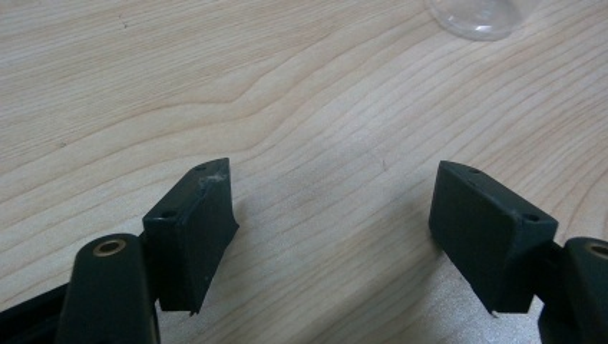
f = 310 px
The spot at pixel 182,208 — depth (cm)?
In this image, the depth of the spot at pixel 182,208 is roughly 6.7 cm.
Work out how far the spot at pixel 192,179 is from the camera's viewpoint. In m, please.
The spot at pixel 192,179 appears at a camera distance of 0.082 m.
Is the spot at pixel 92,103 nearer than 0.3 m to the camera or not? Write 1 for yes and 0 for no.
1
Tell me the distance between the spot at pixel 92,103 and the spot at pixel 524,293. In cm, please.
A string stretched from the spot at pixel 92,103 to the spot at pixel 524,293 would measure 16.1 cm.
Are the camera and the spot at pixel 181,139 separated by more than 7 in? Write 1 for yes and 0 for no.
0
